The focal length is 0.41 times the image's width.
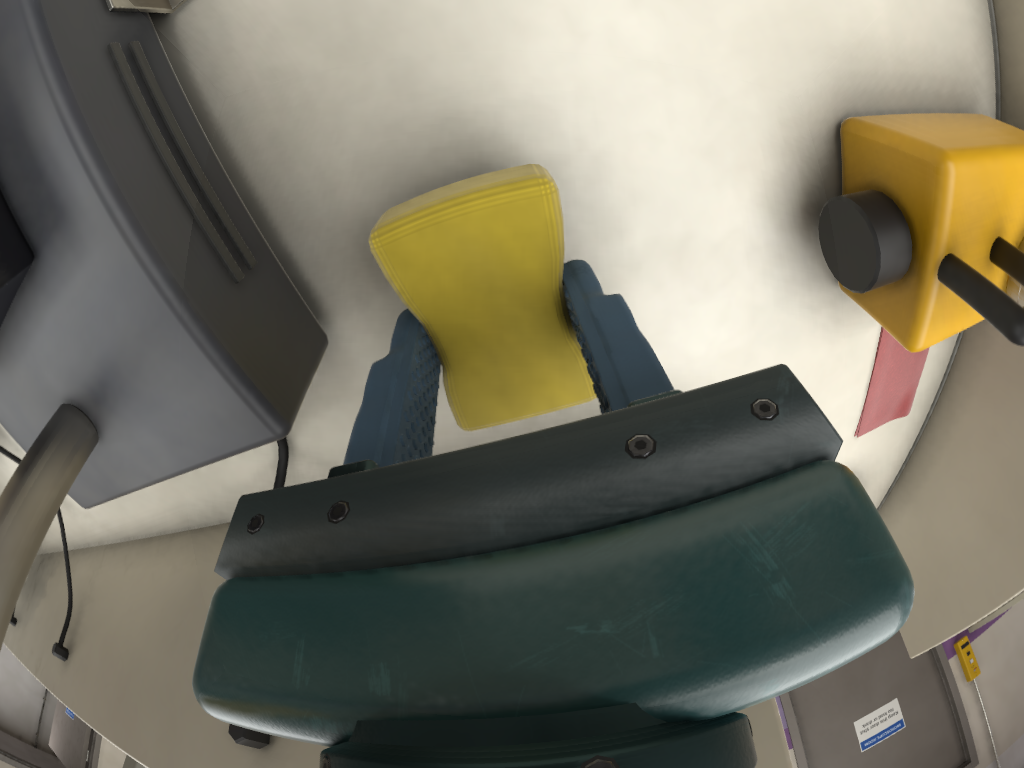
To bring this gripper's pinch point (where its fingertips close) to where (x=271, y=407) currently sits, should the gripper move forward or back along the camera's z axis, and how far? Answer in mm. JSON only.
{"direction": "back", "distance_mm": 23}

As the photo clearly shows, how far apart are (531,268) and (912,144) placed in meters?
0.164

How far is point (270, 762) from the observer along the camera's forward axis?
13.6 cm

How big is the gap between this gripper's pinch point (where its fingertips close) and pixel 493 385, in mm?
28

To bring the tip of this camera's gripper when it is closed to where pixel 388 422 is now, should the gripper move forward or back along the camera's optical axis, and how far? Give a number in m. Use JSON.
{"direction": "back", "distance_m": 0.048}

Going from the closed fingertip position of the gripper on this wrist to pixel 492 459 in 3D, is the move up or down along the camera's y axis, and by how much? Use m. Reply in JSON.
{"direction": "down", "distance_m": 0.040}

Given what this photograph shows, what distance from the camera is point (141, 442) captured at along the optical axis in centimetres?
13.0

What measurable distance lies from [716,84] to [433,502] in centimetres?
18.0

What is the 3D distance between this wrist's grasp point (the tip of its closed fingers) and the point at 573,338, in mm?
30

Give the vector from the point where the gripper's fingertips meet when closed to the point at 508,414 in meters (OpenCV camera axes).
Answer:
(0.004, 0.039, 0.013)

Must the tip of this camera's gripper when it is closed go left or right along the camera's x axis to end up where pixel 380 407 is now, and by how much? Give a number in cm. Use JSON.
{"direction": "left", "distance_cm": 2.9}

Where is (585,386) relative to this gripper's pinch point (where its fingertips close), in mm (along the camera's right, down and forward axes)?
(33, 29, 6)

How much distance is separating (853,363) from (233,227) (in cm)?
35.6

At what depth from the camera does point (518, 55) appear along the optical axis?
12.2 cm

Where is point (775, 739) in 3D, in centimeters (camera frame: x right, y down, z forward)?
(9.7, 13.1, 9.5)

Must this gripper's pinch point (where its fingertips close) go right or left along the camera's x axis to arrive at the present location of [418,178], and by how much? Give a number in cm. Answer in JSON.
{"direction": "left", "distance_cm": 3.1}

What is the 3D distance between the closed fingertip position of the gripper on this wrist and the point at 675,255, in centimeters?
9.0

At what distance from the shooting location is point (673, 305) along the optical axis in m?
0.195

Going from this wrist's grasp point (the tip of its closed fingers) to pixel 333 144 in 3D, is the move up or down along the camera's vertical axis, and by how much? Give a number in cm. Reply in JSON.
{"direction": "up", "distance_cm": 6.6}

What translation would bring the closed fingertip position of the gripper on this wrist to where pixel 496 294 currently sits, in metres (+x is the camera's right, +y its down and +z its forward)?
(0.000, 0.000, -0.020)
